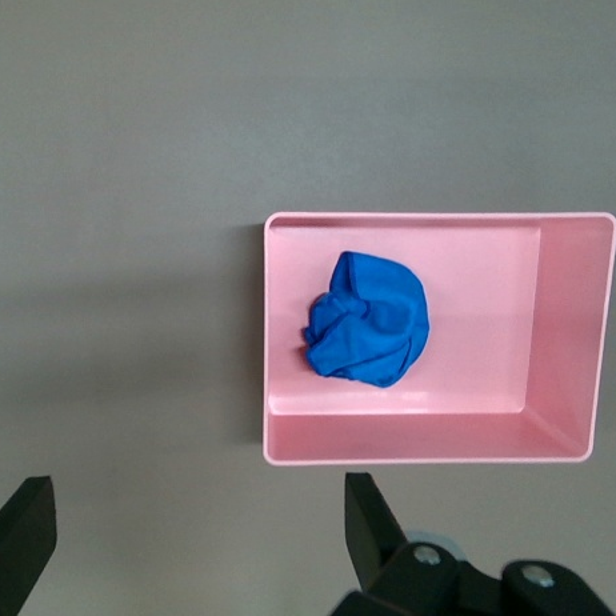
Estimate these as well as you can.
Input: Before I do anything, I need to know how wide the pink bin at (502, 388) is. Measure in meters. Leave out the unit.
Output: 0.331
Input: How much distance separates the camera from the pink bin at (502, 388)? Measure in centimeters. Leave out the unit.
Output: 59.4
